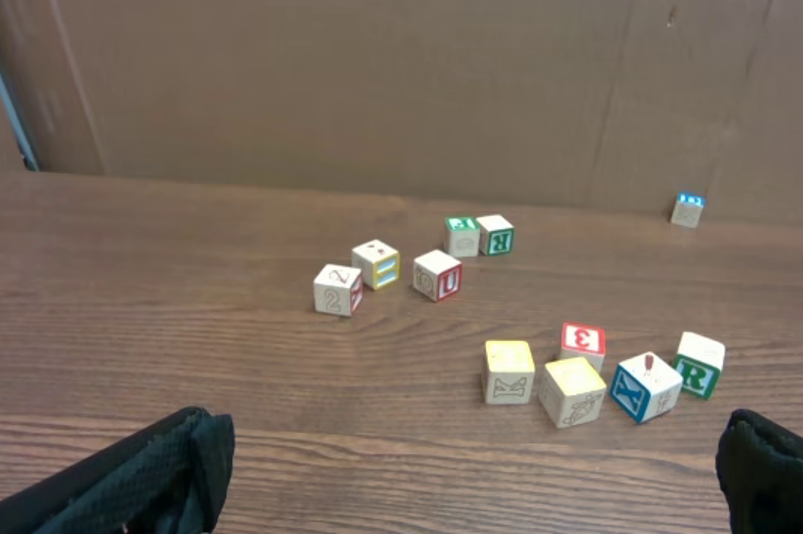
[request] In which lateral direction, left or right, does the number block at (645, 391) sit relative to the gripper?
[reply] right
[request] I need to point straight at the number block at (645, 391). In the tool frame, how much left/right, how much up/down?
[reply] right: 120 millimeters, down: 137 millimeters
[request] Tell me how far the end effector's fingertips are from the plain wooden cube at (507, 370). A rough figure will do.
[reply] 225 millimeters
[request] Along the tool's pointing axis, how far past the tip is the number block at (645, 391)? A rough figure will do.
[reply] 173 millimeters
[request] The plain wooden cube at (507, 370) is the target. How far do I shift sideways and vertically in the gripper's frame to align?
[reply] right: 33 millimeters, down: 127 millimeters
